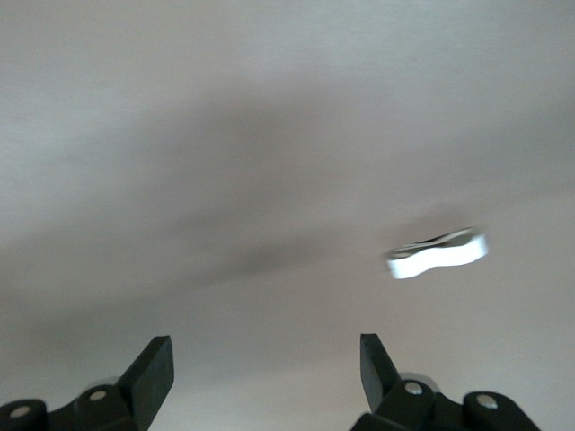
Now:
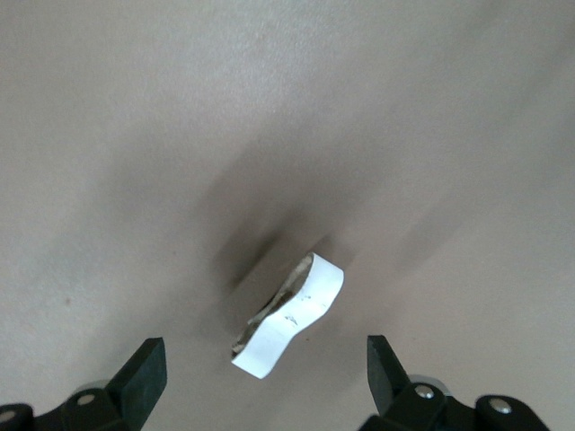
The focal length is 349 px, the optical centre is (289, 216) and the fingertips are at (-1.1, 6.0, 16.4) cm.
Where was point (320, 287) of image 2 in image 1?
[472, 249]
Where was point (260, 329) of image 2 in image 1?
[420, 252]
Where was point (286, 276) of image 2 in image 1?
[444, 232]
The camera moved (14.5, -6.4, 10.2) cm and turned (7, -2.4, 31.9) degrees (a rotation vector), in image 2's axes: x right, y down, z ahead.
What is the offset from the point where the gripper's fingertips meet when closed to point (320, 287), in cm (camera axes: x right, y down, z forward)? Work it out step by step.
In image 1: (472, 249)
Lens distortion: small
Corrected for the turn = (472, 249) rotated by (-7, 2.4, -31.9) degrees = (492, 183)
Shift in x = 492 - 320 = 172 px
Pixels from centre = 492 - 289 = 203 px
Depth = (focal length × move right - pixels from centre × move ahead) / shift = (349 × 14.5 - 203 × 10.2) / 172 = (5060.5 - 2070.6) / 172 = 2989.9 / 172 = 17.4 cm
Right of the camera = (x - centre x) × depth / focal length = (320 - 289) × 17.4 / 349 = 1.5 cm
Down from the camera = (y - centre y) × depth / focal length = (287 - 216) × 17.4 / 349 = 3.5 cm
From the fingertips = (right, down, depth) - fingertips = (1.5, 3.5, 17.4) - (-1.1, 6.0, 16.4) = (2.6, -2.5, 1.0) cm
Between the fingers? no
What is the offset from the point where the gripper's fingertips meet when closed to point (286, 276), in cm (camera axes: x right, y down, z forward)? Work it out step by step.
In image 1: (444, 232)
Lens distortion: small
Corrected for the turn = (444, 232) rotated by (-7, 2.4, -31.9) degrees = (457, 183)
Shift in x = 457 - 286 = 171 px
Pixels from centre = 457 - 289 = 168 px
Depth = (focal length × move right - pixels from centre × move ahead) / shift = (349 × 14.5 - 168 × 10.2) / 171 = (5060.5 - 1713.6) / 171 = 3346.9 / 171 = 19.6 cm
Right of the camera = (x - centre x) × depth / focal length = (286 - 289) × 19.6 / 349 = -0.2 cm
Down from the camera = (y - centre y) × depth / focal length = (276 - 216) × 19.6 / 349 = 3.4 cm
From the fingertips = (right, down, depth) - fingertips = (-0.2, 3.4, 19.6) - (-1.1, 6.0, 16.4) = (0.9, -2.6, 3.2) cm
Between the fingers? no
